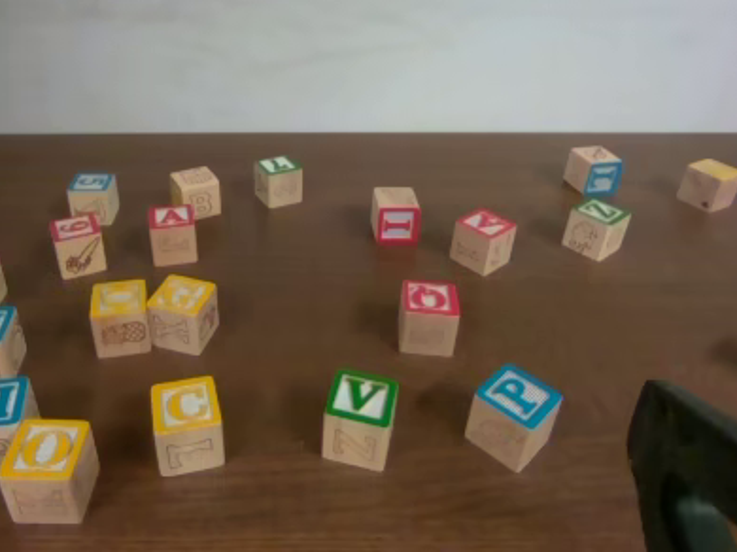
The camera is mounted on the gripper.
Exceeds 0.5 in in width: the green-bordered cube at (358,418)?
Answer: yes
